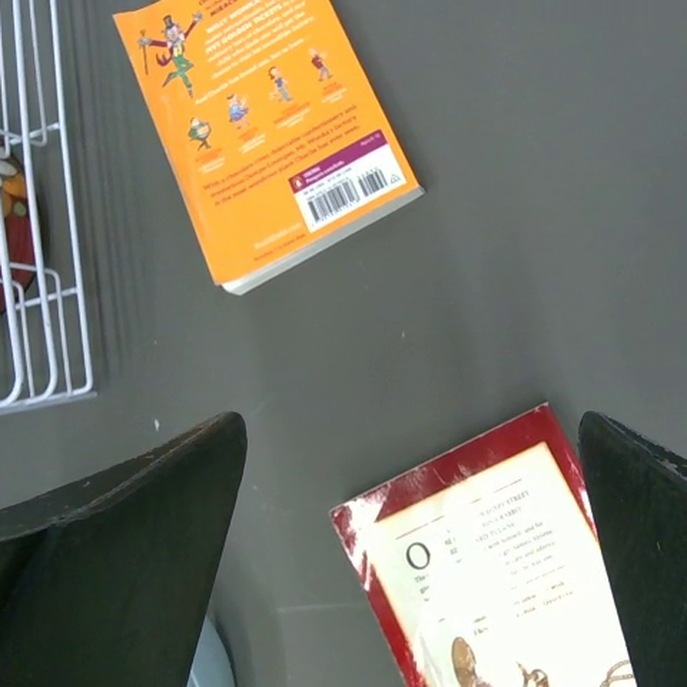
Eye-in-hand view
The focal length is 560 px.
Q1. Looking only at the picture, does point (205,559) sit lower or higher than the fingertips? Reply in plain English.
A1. In the picture, point (205,559) appears lower than the fingertips.

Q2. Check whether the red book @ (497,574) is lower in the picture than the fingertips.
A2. Yes.

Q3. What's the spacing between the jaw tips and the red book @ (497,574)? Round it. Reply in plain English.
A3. The distance separating the red book @ (497,574) from the fingertips is 6 inches.

